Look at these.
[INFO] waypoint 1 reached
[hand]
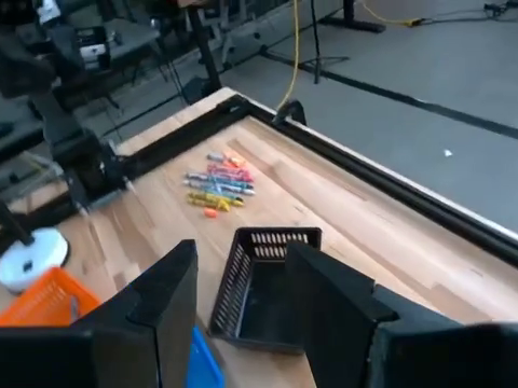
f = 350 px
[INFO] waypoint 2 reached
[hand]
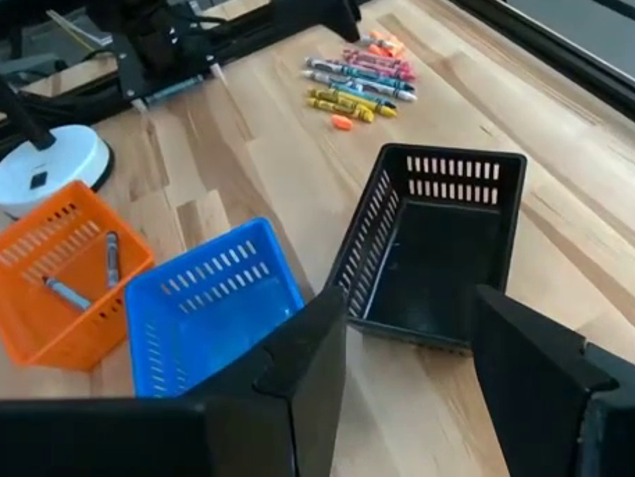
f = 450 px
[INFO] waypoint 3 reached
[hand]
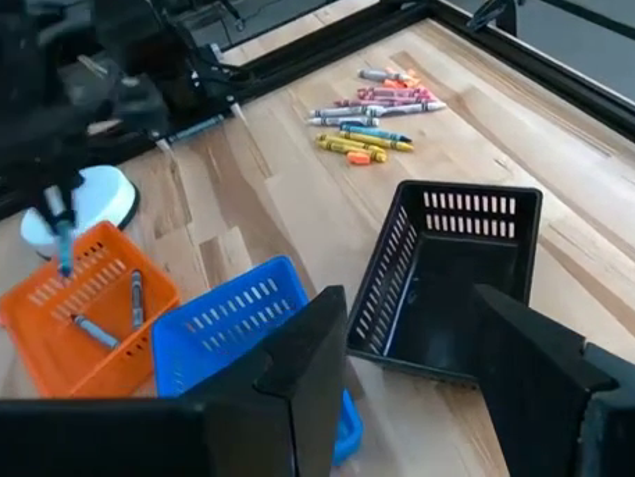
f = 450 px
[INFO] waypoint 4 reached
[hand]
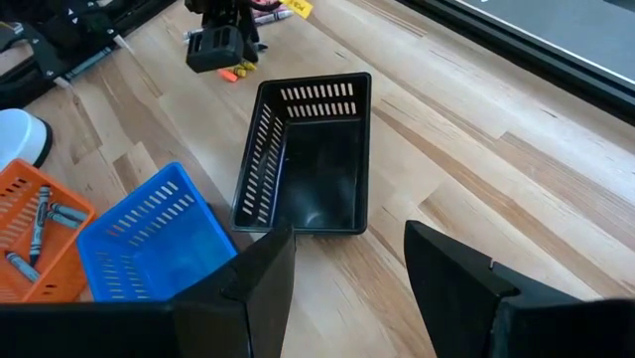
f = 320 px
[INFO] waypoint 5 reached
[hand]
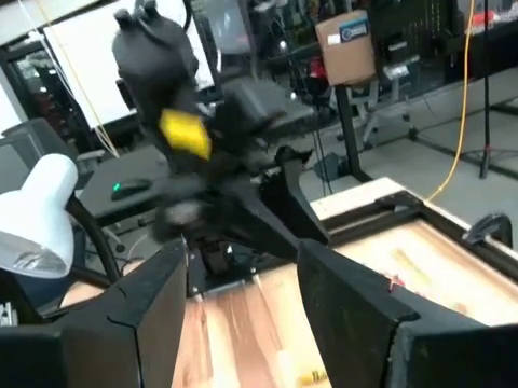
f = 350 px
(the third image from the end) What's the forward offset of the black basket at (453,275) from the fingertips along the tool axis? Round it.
approximately 23 cm
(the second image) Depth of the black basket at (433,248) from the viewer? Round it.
approximately 36 cm
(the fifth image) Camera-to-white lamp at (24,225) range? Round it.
approximately 37 cm
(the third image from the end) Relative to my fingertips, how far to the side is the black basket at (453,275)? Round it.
right 6 cm
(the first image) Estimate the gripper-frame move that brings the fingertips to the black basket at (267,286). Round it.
right 6 cm, down 22 cm and forward 29 cm
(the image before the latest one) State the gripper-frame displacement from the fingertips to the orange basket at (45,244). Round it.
left 33 cm, down 14 cm and forward 22 cm
